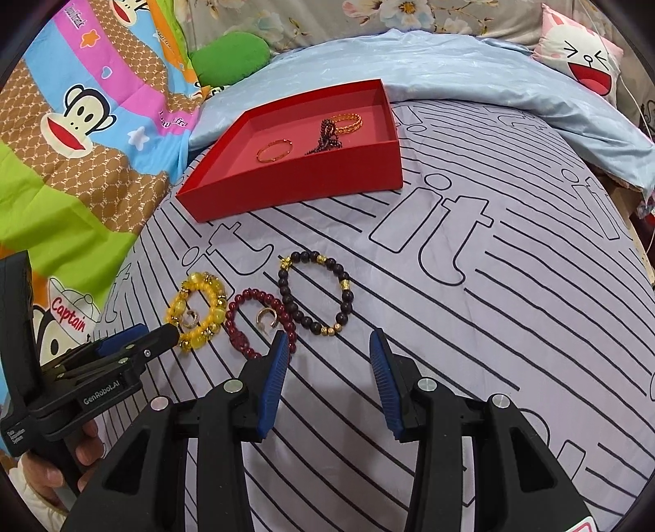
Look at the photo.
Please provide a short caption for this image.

Jewellery on a striped bedspread

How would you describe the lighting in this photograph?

Bright and fairly even.

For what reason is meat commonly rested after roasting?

Resting allows the juices to redistribute, so that less liquid is lost when the meat is carved.

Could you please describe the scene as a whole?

Several pieces of jewellery, including beaded bracelets, are arranged on a bed with a striped cover, and others rest in an open red container. Black gripper jaws with blue inner surfaces reach in from the lower edge, and part of a hand is visible at the lower left. Colourful cartoon-patterned fabric, light blue bedding and a small pillow with a smiling face surround the area.

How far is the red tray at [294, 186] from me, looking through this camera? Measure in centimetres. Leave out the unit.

22.1

